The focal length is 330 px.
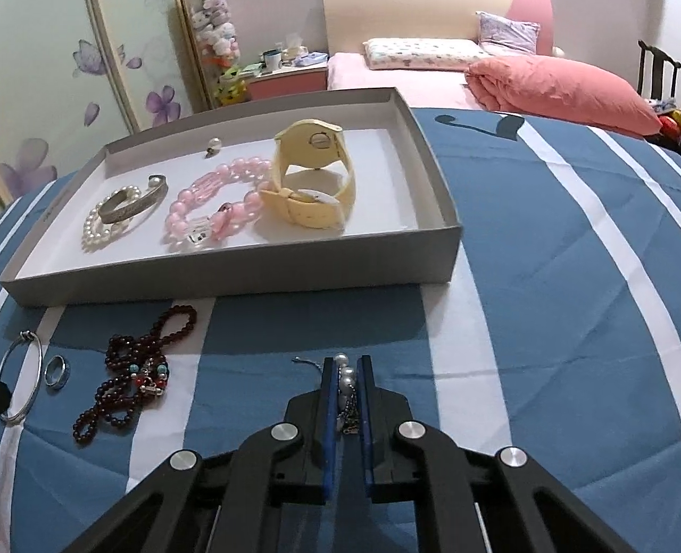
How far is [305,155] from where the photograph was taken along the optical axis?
8.52 inches

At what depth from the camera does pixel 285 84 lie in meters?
1.604

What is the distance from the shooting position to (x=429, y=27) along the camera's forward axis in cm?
151.1

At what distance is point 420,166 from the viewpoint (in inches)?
7.73

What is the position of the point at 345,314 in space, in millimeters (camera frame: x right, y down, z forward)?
(2, 17, 149)

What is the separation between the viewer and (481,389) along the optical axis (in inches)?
4.63

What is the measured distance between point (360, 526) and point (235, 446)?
0.185 feet

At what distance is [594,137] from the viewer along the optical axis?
0.270 m

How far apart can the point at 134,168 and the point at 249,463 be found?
13.61 inches

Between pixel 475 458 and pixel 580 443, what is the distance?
0.238 ft

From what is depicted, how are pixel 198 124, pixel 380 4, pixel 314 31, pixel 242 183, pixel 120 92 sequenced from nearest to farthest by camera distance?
pixel 242 183
pixel 198 124
pixel 120 92
pixel 380 4
pixel 314 31

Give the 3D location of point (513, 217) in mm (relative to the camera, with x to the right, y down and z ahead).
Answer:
(108, -37, 183)

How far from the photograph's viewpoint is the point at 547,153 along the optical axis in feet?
0.781

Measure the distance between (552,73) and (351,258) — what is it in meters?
1.163

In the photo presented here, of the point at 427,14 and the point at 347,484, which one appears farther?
the point at 427,14

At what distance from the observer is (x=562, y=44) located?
1.460m

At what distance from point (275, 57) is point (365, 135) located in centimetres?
180.8

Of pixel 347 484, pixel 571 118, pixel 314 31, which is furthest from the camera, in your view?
pixel 314 31

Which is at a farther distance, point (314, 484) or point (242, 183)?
point (242, 183)

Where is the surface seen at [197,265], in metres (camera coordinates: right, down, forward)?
(-0.065, -0.005, 0.140)

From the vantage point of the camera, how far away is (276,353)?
0.455 ft

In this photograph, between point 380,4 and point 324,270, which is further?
point 380,4

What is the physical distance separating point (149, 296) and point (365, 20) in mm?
2067
